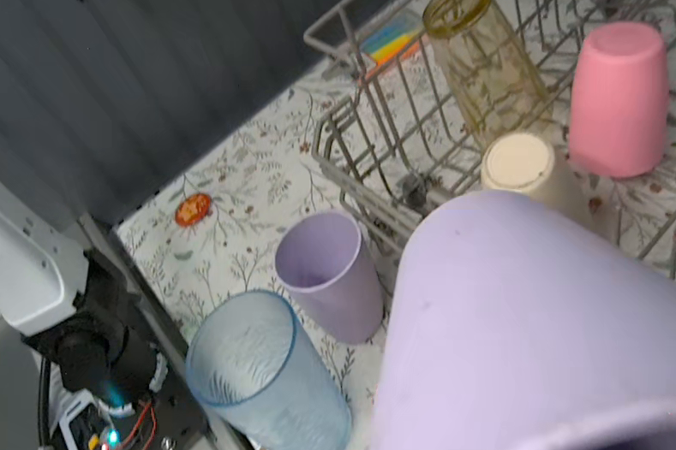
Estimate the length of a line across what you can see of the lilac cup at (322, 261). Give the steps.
Real size ~ 11.1 cm
Opposite edges: (307, 217), (351, 343)
Size in the image = sqrt((351 - 307)**2 + (343 - 217)**2) = 133 px
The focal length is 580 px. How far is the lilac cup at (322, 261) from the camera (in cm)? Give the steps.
Distance from the camera = focal length * real size / size in the image = 580 * 11.1 / 133 = 48.4 cm
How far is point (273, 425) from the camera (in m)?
0.391
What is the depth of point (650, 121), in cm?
46.3
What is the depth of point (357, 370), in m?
0.510
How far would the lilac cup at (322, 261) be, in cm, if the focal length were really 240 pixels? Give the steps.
Distance from the camera = focal length * real size / size in the image = 240 * 11.1 / 133 = 20.0 cm
